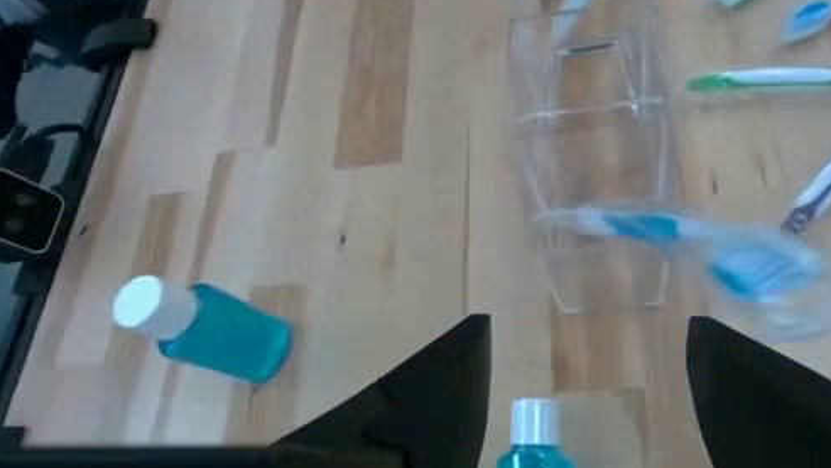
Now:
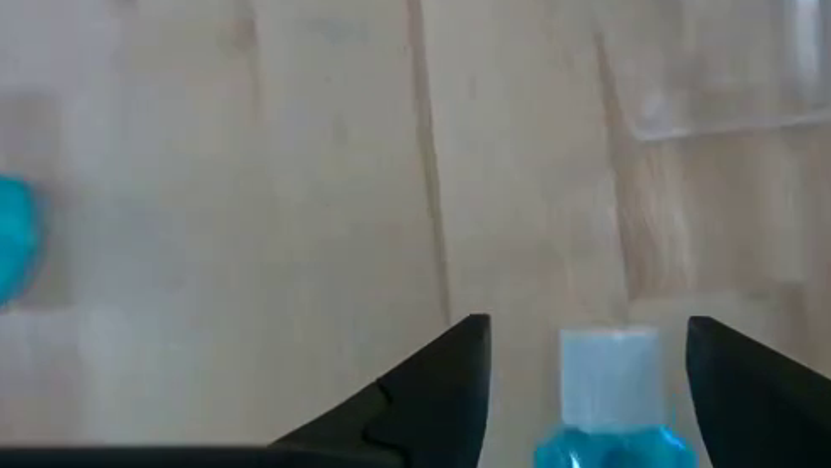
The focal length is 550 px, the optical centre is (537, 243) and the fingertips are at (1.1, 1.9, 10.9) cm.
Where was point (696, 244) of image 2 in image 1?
[588, 366]
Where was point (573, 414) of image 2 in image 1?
[515, 438]
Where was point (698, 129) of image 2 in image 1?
[592, 308]
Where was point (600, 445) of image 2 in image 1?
[525, 451]
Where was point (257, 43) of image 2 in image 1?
[394, 264]
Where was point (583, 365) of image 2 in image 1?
[519, 412]
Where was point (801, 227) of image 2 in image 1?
[642, 359]
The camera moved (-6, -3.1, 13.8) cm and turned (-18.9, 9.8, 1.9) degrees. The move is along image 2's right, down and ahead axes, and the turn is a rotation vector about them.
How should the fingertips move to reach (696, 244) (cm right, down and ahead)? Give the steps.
Match in image 1: (588, 366)
Lens distortion: small
Without the rotation = (588, 366) rotated by (18.9, -9.8, -1.9) degrees = (494, 182)
Parallax in x = 494 - 696 = -202 px
Pixels from centre = 494 - 537 = -43 px
Depth = (focal length * move right - pixels from centre * move ahead) / parallax = (550 * (-6) - (-43) * 13.8) / (-202) = (-3300 - (-593.4)) / (-202) = -2706.6 / (-202) = 13.4 cm
Right of the camera = (x - centre x) * depth / focal length = (696 - 537) * 13.4 / 550 = 3.9 cm
Down from the camera = (y - centre y) * depth / focal length = (244 - 243) * 13.4 / 550 = 0.0 cm
Offset = (right, down, depth) - fingertips = (3.9, 0.0, 13.4) - (1.1, 1.9, 10.9) = (2.8, -1.9, 2.5) cm
Would closing now pinch that exact spot? no
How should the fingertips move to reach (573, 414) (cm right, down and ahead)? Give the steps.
Match in image 1: (515, 438)
Lens distortion: small
Without the rotation = (515, 438) rotated by (18.9, -9.8, -1.9) degrees = (426, 253)
Parallax in y = 253 - 414 = -161 px
Pixels from centre = 253 - 243 = 10 px
Depth = (focal length * move down - pixels from centre * move ahead) / parallax = (550 * (-3.1) - 10 * 13.8) / (-161) = (-1705 - 138) / (-161) = -1843 / (-161) = 11.4 cm
Right of the camera = (x - centre x) * depth / focal length = (573 - 537) * 11.4 / 550 = 0.7 cm
Down from the camera = (y - centre y) * depth / focal length = (414 - 243) * 11.4 / 550 = 3.5 cm
Offset = (right, down, depth) - fingertips = (0.7, 3.5, 11.4) - (1.1, 1.9, 10.9) = (-0.4, 1.6, 0.5) cm
Would closing now pinch that exact spot? maybe
